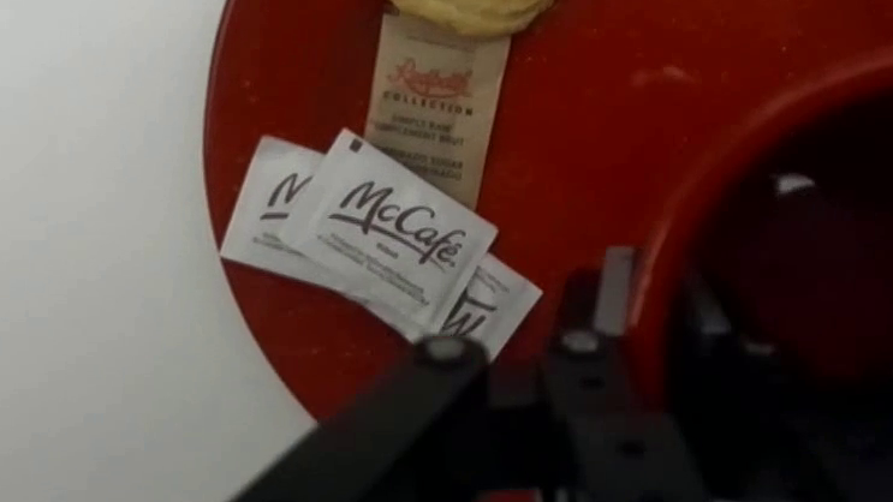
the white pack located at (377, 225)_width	2.4 inches
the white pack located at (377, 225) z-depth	11.3 inches
